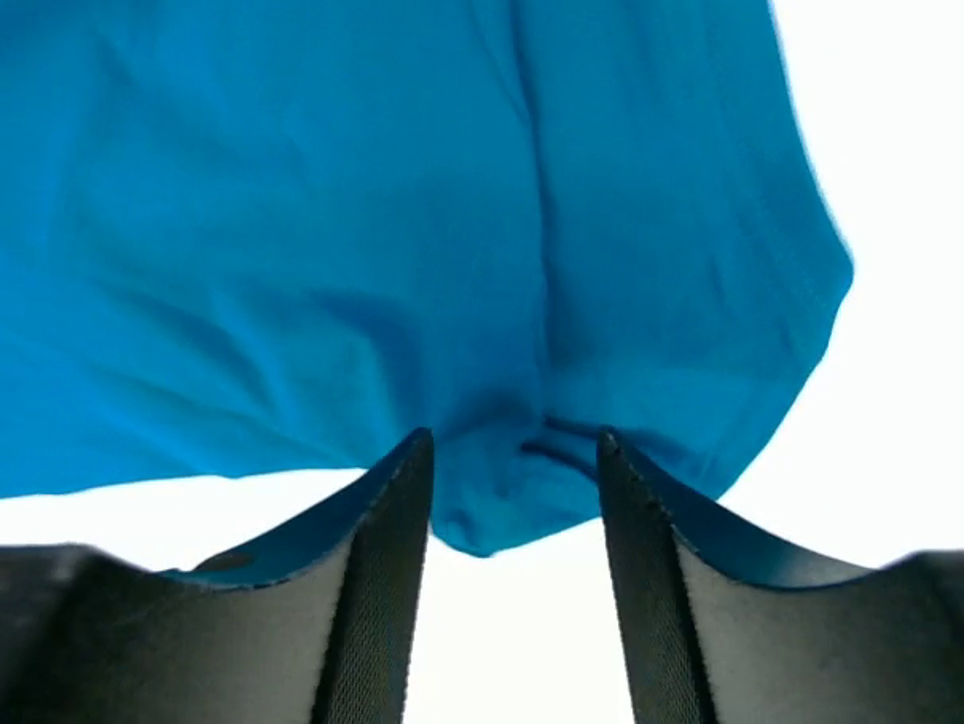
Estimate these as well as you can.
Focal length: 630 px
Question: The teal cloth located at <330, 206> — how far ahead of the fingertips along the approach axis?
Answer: about 4.6 cm

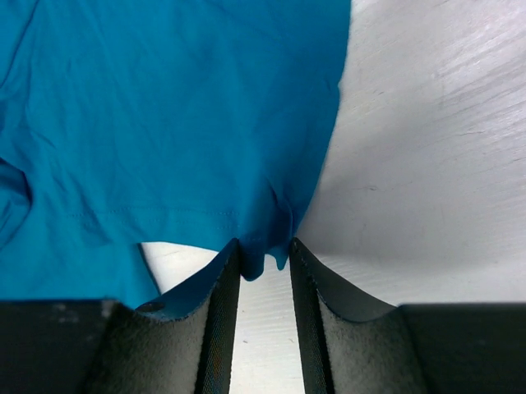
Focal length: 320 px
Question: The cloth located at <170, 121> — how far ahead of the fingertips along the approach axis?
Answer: about 3.1 cm

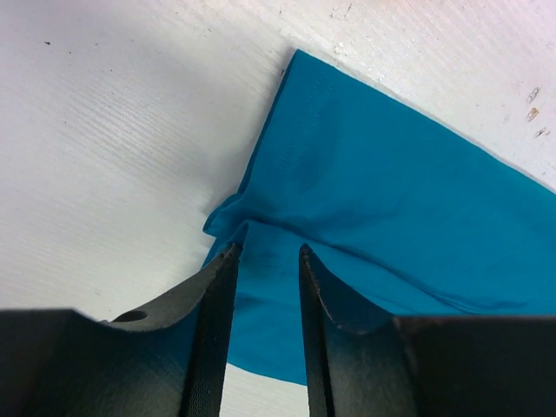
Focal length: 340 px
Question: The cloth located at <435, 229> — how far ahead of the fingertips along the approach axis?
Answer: about 4.6 cm

